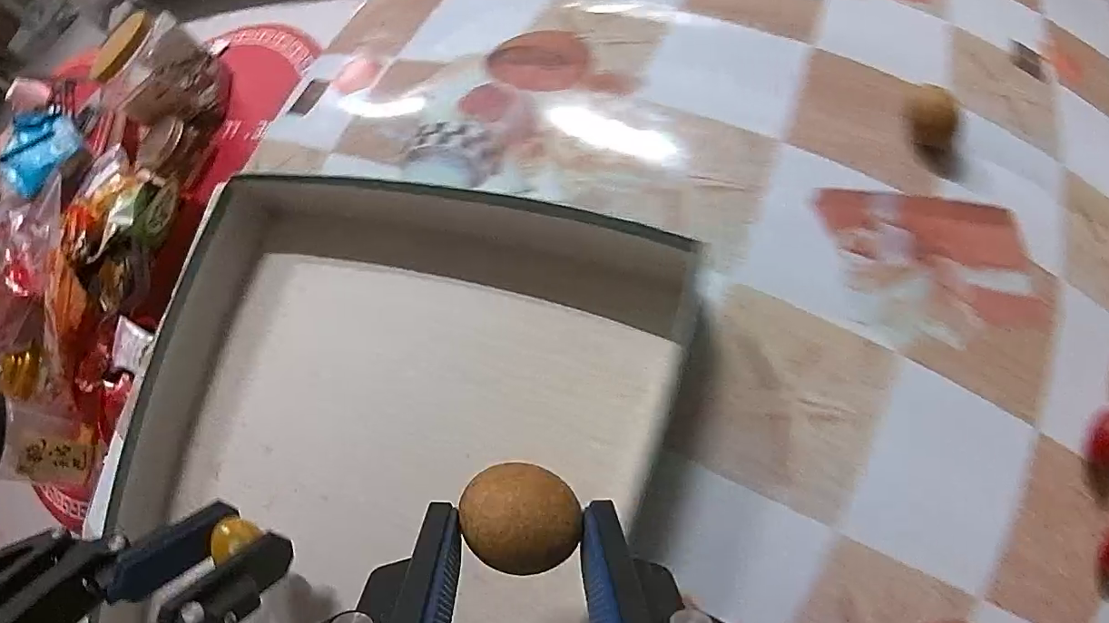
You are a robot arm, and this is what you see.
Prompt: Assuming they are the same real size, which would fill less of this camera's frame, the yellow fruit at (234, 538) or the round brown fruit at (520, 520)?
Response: The yellow fruit.

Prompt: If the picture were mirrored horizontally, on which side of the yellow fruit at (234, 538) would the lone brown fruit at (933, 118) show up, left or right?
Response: Left.

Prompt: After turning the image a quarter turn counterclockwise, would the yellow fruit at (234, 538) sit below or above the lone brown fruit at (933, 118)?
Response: Below.

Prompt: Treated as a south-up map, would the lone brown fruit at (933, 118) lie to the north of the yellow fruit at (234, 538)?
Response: No.

